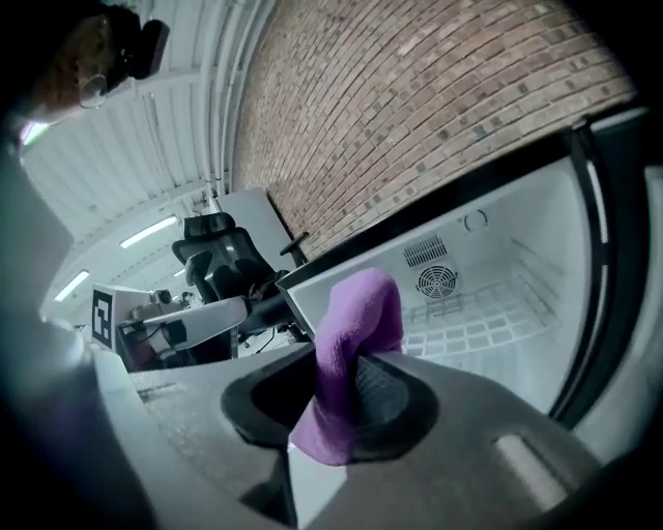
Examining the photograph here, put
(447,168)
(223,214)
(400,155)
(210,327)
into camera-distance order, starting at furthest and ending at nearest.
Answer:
(223,214) > (400,155) > (447,168) > (210,327)

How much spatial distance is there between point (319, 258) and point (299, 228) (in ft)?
4.44

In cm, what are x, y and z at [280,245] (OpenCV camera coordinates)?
(-51.8, -21.0, 150.3)

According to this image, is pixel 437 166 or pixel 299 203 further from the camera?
pixel 299 203

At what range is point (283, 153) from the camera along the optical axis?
109.1 cm

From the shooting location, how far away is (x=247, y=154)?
1512mm

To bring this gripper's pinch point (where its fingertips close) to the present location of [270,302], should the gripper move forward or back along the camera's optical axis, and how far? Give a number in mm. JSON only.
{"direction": "forward", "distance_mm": 351}

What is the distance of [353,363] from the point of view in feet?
0.29

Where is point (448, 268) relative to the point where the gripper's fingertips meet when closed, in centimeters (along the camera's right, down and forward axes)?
(25.3, -4.9, 18.1)

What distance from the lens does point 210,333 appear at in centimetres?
12.0

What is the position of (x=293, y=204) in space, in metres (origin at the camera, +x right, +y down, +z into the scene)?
(-0.351, -0.570, 1.343)

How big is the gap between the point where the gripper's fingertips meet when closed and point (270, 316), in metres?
0.39

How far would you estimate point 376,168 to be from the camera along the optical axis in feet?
2.27

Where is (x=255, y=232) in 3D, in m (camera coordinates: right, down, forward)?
(-0.730, -0.329, 1.378)

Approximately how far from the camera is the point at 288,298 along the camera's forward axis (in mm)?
262

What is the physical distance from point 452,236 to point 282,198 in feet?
4.92

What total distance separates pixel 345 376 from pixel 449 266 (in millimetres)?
319

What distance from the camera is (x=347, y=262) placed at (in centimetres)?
16.9

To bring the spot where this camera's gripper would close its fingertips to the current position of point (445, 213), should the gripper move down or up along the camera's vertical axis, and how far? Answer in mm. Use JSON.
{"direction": "up", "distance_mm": 95}

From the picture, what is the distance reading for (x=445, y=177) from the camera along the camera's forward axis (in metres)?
0.50

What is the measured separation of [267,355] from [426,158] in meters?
0.79

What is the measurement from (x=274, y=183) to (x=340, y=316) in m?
1.67

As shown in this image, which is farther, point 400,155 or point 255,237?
point 255,237

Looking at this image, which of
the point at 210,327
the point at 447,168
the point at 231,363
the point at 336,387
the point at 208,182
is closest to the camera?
the point at 231,363

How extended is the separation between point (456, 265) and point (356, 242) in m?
0.26

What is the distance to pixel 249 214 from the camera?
4.495 feet

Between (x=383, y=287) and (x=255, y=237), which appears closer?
(x=383, y=287)
